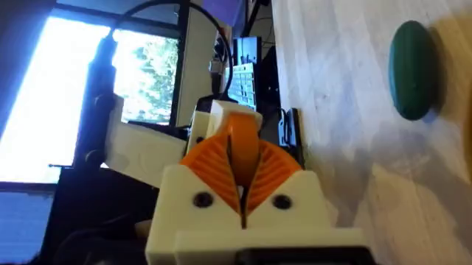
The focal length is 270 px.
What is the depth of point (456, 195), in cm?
20.0
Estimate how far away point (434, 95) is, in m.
0.22
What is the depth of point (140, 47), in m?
2.93
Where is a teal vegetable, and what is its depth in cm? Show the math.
Pixel: (411, 70)
Opposite edges: (415, 20), (415, 120)
Size in pixels = 120 - 20 = 100 px
True size ≈ 8.7 cm
Distance = focal length * true size / size in pixels = 270 * 8.7 / 100 = 23.5 cm
